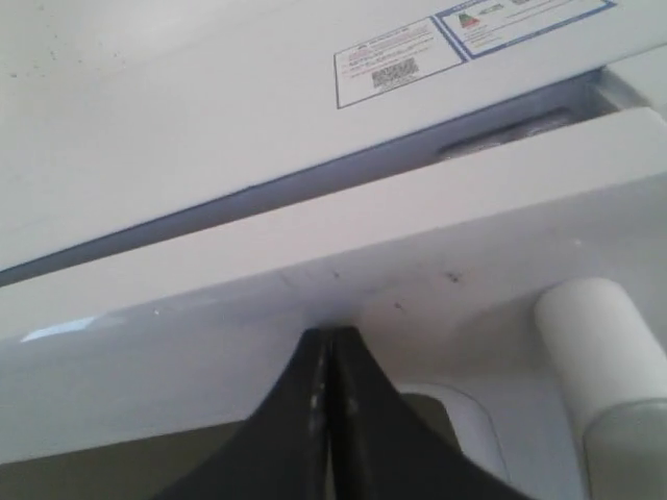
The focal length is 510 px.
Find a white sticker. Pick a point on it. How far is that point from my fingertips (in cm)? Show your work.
Where the fingertips would meet: pixel (329, 365), depth ≈ 12.0 cm
White sticker: pixel (413, 52), depth ≈ 19.9 cm
Ahead = object depth - fingertip depth = 19.9 - 12.0 = 7.9 cm
Right of the fingertips ≈ 3.2 cm
Down from the fingertips ≈ -10.0 cm
Distance = √(ahead² + right² + down²) = √(7.9² + 3.2² + (-10.0)²) = 13.1 cm
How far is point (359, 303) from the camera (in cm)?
11.8
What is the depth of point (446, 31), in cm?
20.2
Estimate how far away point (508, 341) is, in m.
0.12
